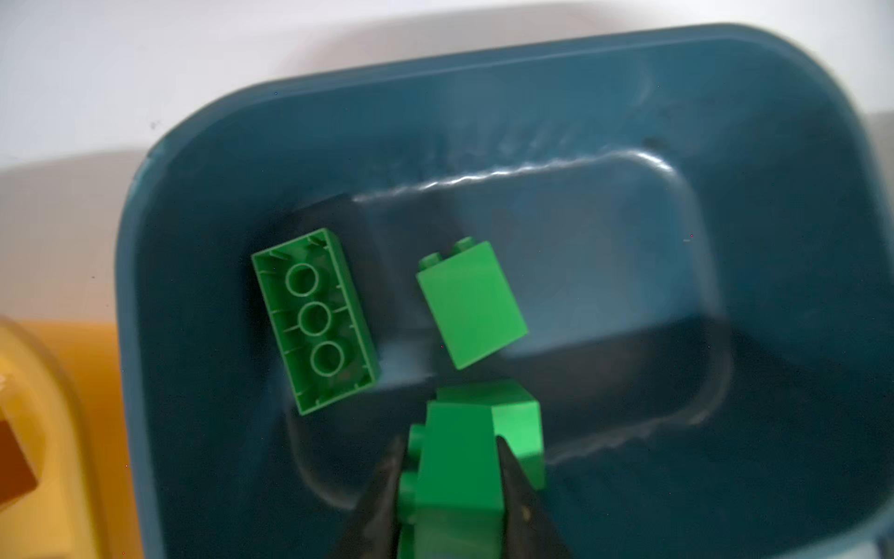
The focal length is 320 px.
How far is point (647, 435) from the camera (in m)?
0.153
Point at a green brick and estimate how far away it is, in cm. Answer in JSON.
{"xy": [510, 400], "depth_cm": 12.5}
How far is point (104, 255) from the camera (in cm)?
14.6
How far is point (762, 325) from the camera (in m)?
0.145
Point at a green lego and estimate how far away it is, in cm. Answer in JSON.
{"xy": [308, 292], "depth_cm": 12.6}
